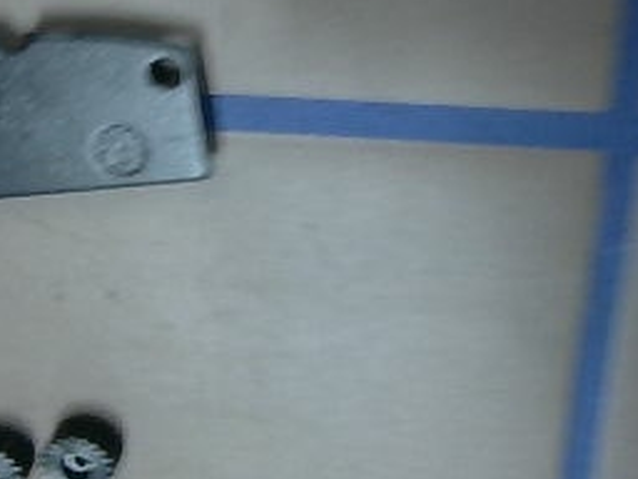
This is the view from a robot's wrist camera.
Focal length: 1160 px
### Depth to the surface at (365, 180), please.
about 29.9 cm

### Camera-to-surface at (158, 457) range?
about 34.4 cm

### Estimate the distance that separates the surface at (370, 73) and the surface at (297, 430).
about 10.9 cm

### In terms of depth, which comes first from the camera: the surface at (61, 405) or the surface at (370, 73)?
the surface at (370, 73)

### Checking: how far is the surface at (247, 258) from my camera right now?
about 31.3 cm

### Estimate depth: the surface at (297, 430).
about 33.5 cm

### What distance is the surface at (71, 38) from the camera at?
about 28.2 cm

### Can you measure the surface at (61, 405) to the surface at (158, 457)?
about 3.2 cm

